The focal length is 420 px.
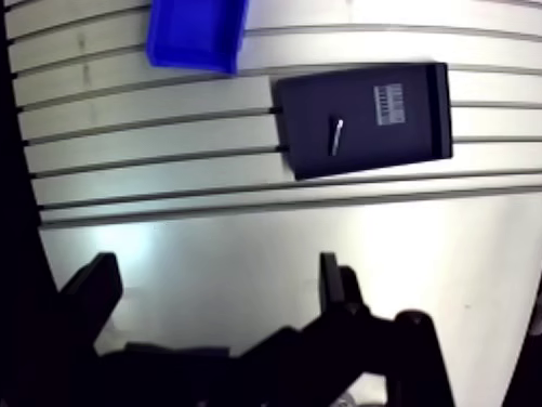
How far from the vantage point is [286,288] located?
0.586 m

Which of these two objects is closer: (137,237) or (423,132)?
(423,132)

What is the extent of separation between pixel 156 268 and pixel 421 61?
459 millimetres

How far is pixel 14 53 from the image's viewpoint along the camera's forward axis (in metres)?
0.475

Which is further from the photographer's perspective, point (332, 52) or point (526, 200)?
point (526, 200)

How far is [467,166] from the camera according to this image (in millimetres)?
533

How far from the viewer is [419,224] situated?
55.3cm

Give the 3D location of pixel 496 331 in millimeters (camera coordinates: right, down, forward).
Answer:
(389, 222, 619)

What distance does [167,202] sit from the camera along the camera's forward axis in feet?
1.818

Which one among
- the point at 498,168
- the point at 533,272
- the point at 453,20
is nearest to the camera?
the point at 453,20

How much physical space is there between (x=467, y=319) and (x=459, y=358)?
0.086 meters

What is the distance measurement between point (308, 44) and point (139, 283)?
40.9cm

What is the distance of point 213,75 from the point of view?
0.498m

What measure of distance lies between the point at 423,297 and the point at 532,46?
1.344ft

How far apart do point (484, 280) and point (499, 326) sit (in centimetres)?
11.3

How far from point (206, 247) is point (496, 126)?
0.440 metres

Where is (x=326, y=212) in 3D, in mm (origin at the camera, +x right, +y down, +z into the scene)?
(73, 12, 547)

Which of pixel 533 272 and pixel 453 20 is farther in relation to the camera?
pixel 533 272

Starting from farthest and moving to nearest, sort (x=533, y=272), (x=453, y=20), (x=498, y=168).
(x=533, y=272) → (x=498, y=168) → (x=453, y=20)

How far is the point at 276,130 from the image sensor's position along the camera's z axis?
51.9 cm

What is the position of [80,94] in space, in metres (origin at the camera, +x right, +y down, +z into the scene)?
(-0.258, -0.148, 0.506)

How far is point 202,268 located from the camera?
1.891ft

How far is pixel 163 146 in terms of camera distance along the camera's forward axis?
0.526 metres
